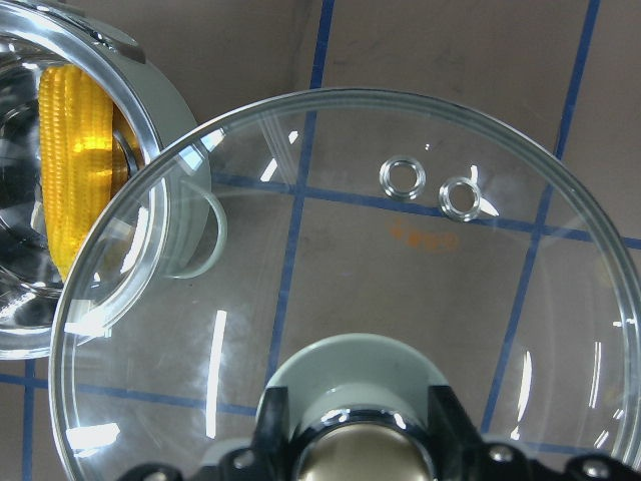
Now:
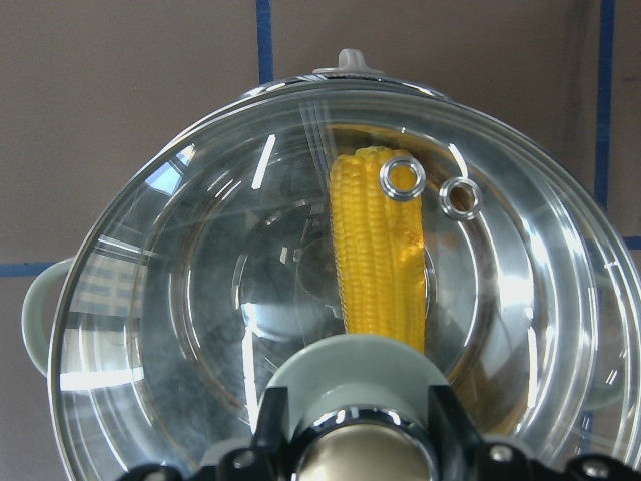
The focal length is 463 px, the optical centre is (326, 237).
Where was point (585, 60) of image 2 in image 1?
[306, 40]
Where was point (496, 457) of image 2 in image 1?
on the gripper
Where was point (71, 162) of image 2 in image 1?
out of view
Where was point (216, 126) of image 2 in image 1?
out of view
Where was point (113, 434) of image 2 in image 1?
out of view
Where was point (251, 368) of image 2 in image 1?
out of view
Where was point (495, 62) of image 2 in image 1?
[234, 27]
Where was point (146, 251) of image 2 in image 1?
out of view
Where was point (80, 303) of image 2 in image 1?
out of view
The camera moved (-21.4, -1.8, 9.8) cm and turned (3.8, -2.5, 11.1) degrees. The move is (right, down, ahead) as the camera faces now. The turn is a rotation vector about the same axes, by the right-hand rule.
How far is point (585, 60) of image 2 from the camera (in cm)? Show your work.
Same point in image 1: (306, 40)
Lens distortion: small
Without the rotation = (306, 40) rotated by (-3.8, 2.5, -11.1) degrees = (293, 81)
Parallax in x = 293 − 585 = -292 px
Pixels from centre = 293 − 326 = -33 px
Depth = (focal length × move right − pixels from centre × move ahead) ÷ parallax = (463 × (-21.4) − (-33) × 9.8) ÷ (-292) = (-9908.2 − (-323.4)) ÷ (-292) = -9584.8 ÷ (-292) = 32.8 cm
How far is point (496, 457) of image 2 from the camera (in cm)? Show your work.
Same point in image 1: it moves with the camera, so can't triangulate
Depth by eye ≈ 10.9 cm
